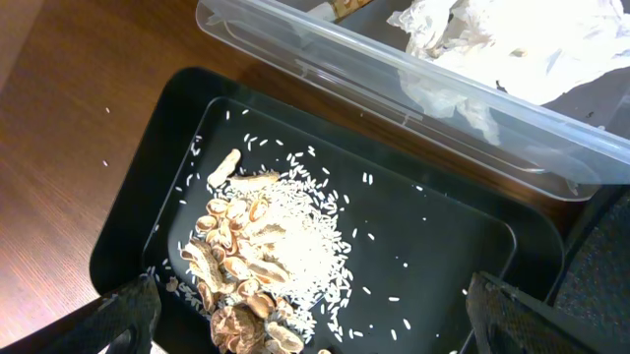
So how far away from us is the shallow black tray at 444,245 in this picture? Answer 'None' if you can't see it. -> 20.4 cm
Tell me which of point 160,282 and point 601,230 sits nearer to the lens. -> point 601,230
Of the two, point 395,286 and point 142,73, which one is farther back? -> point 142,73
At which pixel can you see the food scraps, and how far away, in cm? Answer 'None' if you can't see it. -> 246,265, 23.9 cm
